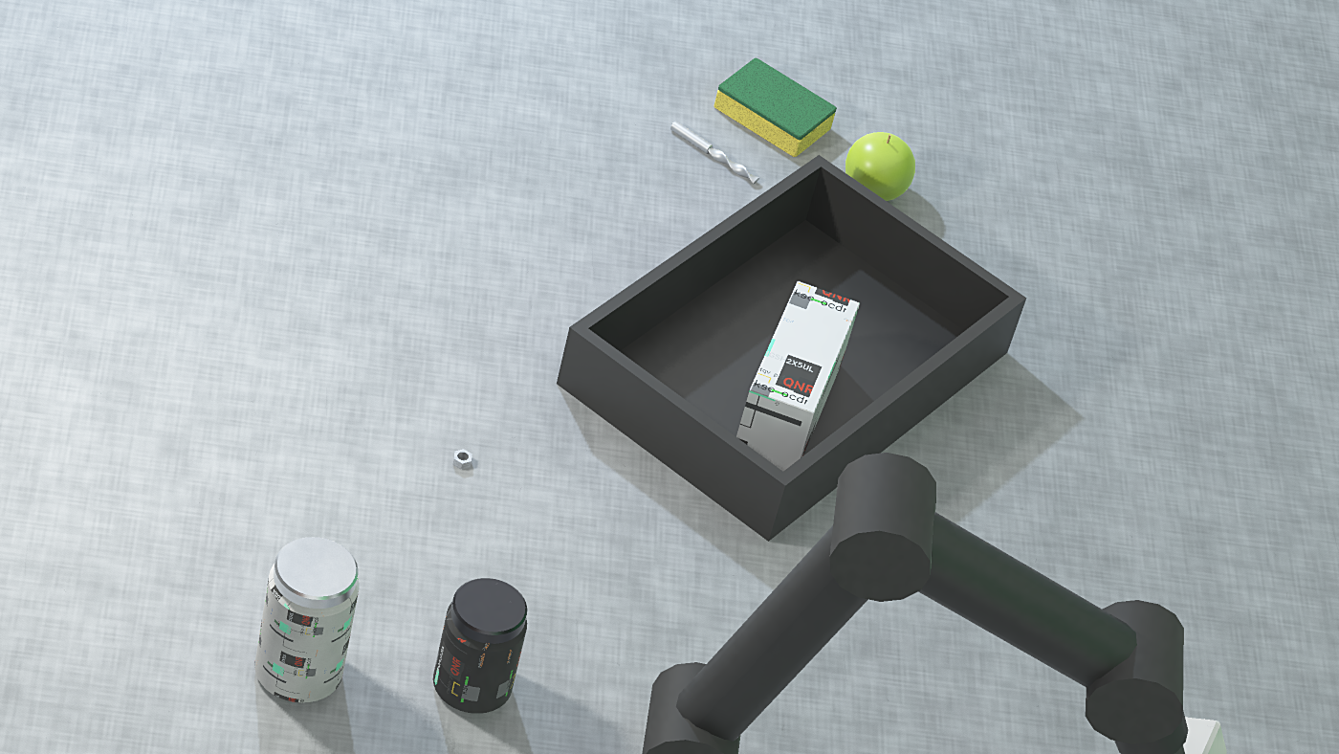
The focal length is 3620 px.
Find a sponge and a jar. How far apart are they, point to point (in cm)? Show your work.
Sponge: at (775, 107), depth ≈ 368.5 cm
Jar: at (307, 620), depth ≈ 298.2 cm
Gap across the image ≈ 62.4 cm
Depth gap = 368.5 - 298.2 = 70.3 cm
Distance = √(gap across the image² + depth gap²) = √(62.4² + 70.3²) = 94.0 cm
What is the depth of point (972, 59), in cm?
384.9
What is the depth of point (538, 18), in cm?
376.4
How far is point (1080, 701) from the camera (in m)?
3.229
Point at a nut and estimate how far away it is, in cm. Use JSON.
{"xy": [464, 455], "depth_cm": 329.6}
